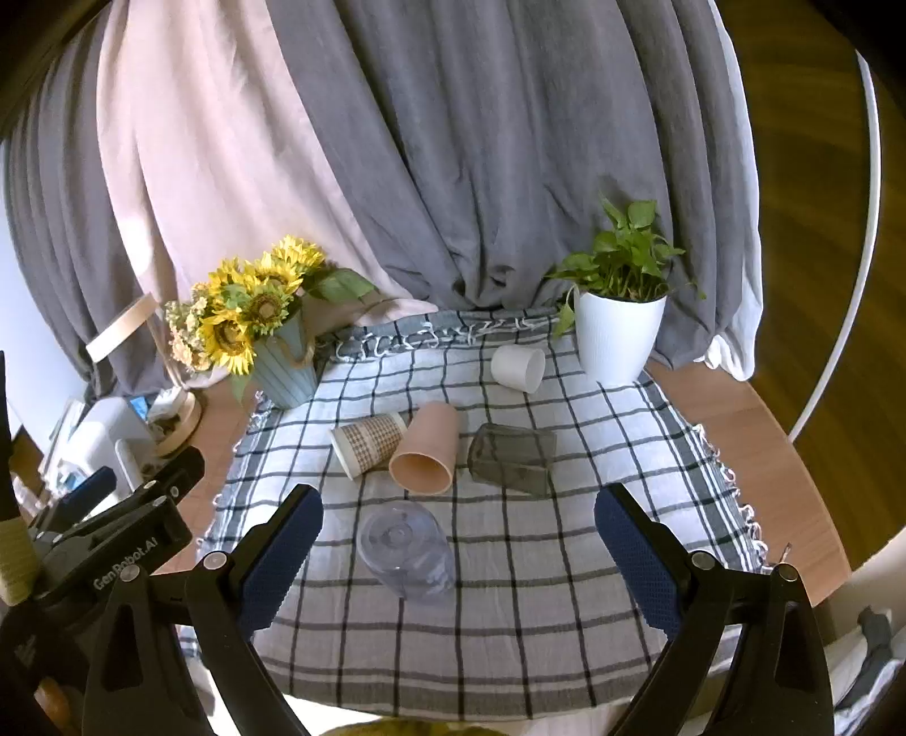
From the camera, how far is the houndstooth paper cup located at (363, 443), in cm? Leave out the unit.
41.5

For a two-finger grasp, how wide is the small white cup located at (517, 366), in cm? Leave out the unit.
8.3

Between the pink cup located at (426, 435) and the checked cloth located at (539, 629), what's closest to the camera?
checked cloth

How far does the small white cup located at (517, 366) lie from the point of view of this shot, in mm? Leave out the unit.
490

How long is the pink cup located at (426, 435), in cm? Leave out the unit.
11.9

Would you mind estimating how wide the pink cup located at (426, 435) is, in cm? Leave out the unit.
6.5

